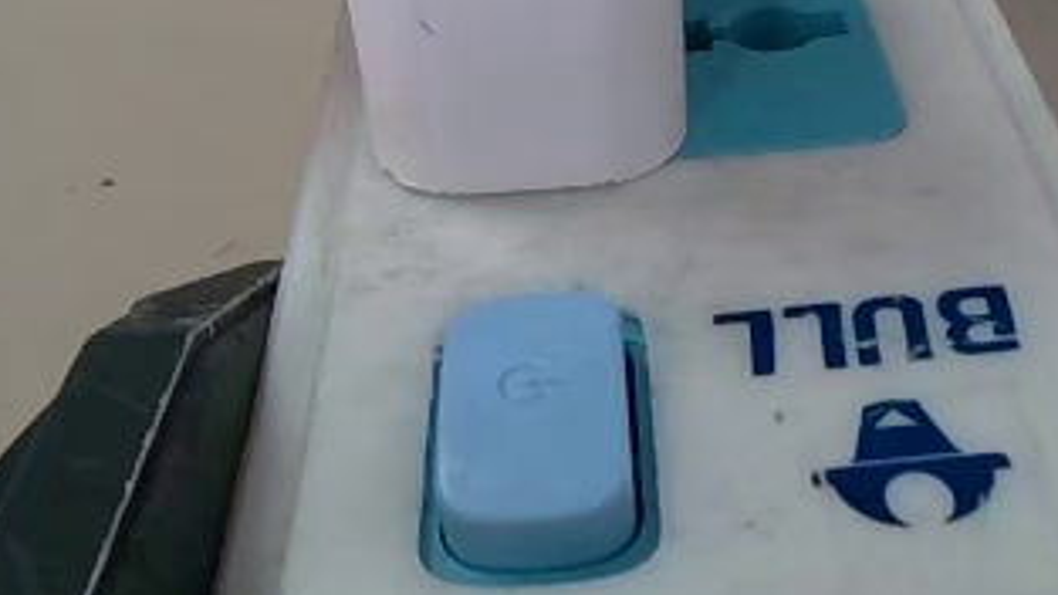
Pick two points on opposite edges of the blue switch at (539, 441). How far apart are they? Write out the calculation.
Real span ≈ 1.7 cm
Opposite edges: (539, 295), (539, 583)
Span in the image = 583 - 295 = 288 px
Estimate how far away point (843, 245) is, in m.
0.084
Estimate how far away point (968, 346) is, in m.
0.078
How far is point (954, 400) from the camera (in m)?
0.075
